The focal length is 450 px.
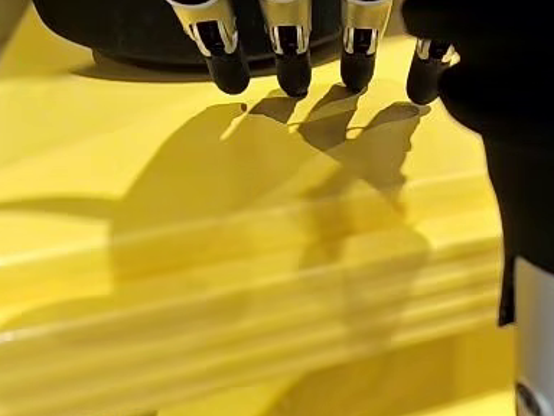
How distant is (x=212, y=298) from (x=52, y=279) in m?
0.042

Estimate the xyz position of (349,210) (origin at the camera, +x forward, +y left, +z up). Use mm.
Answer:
(129, -21, -1)

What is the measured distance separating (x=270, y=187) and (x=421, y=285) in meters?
0.053

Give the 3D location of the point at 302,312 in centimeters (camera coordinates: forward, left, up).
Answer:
(12.7, -0.7, -3.0)

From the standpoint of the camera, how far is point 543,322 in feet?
0.205

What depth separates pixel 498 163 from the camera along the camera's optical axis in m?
0.059

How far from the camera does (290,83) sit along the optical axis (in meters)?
0.156

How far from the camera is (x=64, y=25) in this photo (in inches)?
7.71

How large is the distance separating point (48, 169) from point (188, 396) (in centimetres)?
8.3

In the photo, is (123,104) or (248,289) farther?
(123,104)

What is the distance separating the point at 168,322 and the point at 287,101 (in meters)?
0.094

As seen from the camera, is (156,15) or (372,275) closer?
(372,275)

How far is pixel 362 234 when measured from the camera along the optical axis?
12.9 centimetres

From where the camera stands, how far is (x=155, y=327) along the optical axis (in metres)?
0.120

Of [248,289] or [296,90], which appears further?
[296,90]

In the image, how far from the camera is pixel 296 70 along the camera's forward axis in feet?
0.501

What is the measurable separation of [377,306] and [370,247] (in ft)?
0.063

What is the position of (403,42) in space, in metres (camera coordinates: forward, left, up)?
(0.205, -0.058, 0.076)

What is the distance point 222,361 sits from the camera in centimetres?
13.2

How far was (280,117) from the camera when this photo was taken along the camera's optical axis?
0.164 m

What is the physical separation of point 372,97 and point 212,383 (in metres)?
0.115
